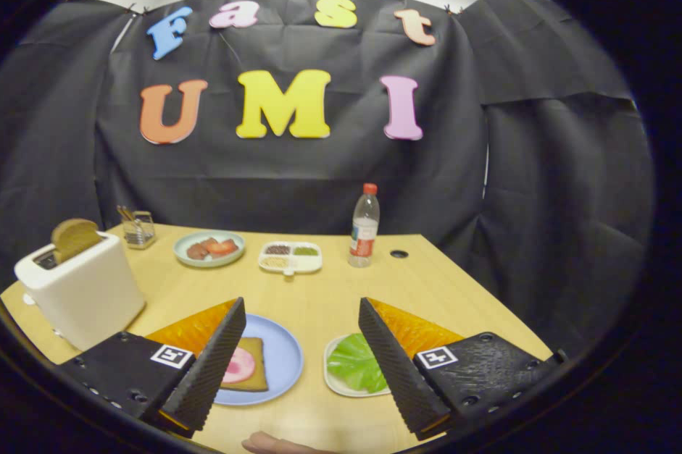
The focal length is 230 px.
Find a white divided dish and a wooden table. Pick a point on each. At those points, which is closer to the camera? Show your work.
White divided dish: at (290, 257), depth ≈ 55.7 cm
Wooden table: at (341, 295), depth ≈ 42.6 cm
Compare the depths: 42.6 < 55.7
Closer: wooden table
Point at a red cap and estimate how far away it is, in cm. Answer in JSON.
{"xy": [370, 190], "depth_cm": 53.0}
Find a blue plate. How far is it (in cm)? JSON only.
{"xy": [285, 352], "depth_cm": 24.4}
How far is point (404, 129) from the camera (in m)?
0.83
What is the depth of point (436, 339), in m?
0.08
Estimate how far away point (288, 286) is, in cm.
45.5
